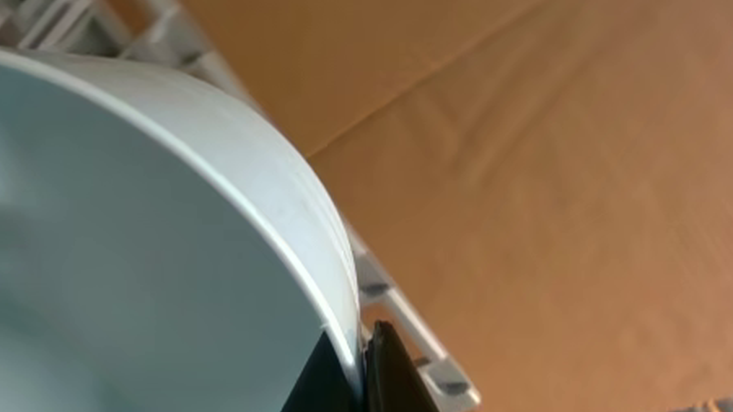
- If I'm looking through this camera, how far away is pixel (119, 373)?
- 15.3 centimeters.
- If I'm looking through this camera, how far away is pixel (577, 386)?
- 54.0 centimeters.
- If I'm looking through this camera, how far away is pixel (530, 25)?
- 37.3 centimeters.
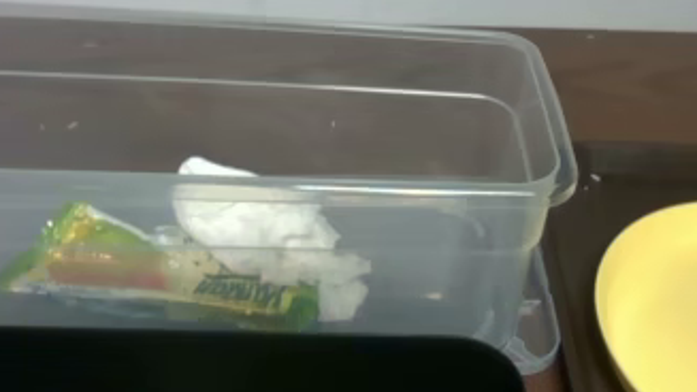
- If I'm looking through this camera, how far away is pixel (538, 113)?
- 27.8 centimeters.
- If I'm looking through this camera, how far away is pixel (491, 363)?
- 24.9 centimeters.
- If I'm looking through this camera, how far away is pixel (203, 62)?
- 34.8 centimeters.
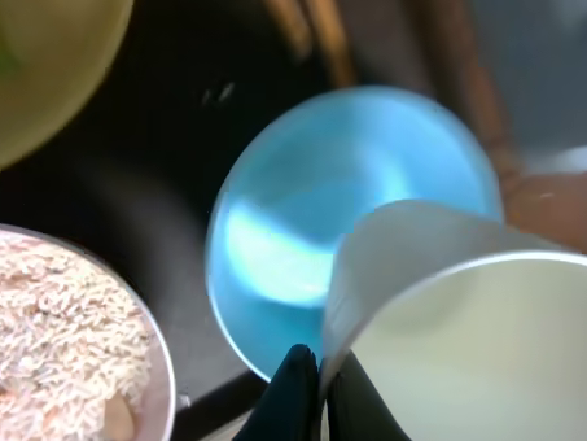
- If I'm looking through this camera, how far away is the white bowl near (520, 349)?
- 12.8 centimeters.
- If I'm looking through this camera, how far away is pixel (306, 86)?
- 18.8 centimeters.
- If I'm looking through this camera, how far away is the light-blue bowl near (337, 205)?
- 20.0 centimeters.
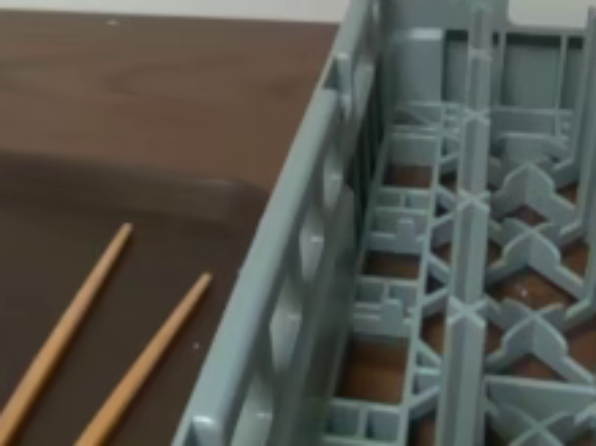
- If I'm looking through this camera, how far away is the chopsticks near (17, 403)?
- 32.0 centimeters.
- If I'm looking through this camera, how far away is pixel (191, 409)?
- 19.6 centimeters.
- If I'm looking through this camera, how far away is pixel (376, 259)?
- 38.2 centimeters.
